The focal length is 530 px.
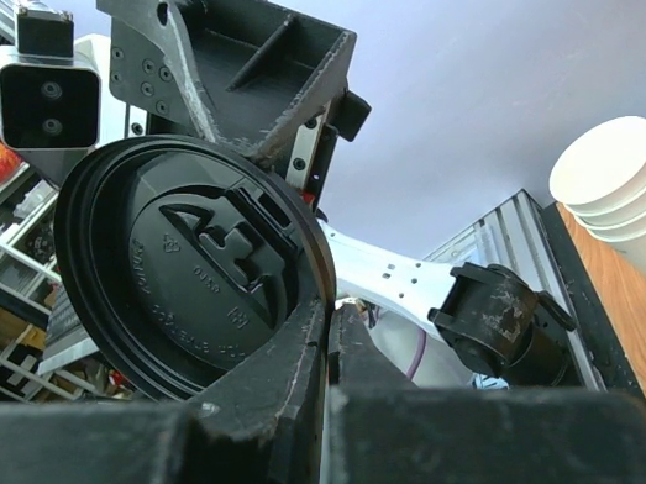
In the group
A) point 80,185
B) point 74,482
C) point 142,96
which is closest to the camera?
point 74,482

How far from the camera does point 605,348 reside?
506 millimetres

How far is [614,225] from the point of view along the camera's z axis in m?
0.404

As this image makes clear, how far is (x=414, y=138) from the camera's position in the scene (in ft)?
2.394

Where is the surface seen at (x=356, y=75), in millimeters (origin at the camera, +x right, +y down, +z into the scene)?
(44, -216, 688)

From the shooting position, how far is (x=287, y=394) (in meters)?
0.081

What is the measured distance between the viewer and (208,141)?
141 mm

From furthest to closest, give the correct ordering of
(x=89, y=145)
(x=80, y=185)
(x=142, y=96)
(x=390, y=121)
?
(x=390, y=121), (x=89, y=145), (x=142, y=96), (x=80, y=185)

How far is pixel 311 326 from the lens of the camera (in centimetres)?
11.7

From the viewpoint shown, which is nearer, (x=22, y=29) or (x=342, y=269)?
(x=22, y=29)

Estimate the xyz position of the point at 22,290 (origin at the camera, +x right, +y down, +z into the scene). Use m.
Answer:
(-2.099, 0.343, 3.813)

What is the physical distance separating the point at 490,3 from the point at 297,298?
584mm

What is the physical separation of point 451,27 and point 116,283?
581 millimetres

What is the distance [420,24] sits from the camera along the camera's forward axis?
0.639m

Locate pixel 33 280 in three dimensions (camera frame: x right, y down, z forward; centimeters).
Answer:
(-202.8, 27.4, 382.3)

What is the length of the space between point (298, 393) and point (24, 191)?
4.476 meters

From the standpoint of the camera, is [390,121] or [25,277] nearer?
[390,121]

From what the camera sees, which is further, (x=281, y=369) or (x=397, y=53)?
(x=397, y=53)

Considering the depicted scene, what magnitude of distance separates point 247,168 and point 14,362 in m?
4.229

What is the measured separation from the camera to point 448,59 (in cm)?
66.0

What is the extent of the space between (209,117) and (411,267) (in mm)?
387

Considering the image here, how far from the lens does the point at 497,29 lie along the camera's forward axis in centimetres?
63.0

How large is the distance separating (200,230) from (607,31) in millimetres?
642
